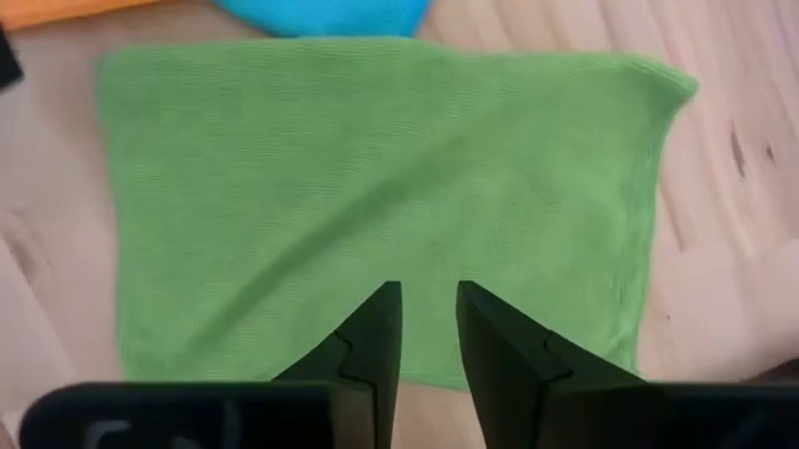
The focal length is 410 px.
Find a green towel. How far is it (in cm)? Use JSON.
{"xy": [337, 164], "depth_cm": 21.3}
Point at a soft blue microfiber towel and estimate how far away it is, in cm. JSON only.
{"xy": [287, 18], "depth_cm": 20.9}
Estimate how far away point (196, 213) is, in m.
0.211
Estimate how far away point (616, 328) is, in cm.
23.8
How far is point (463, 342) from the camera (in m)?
0.100
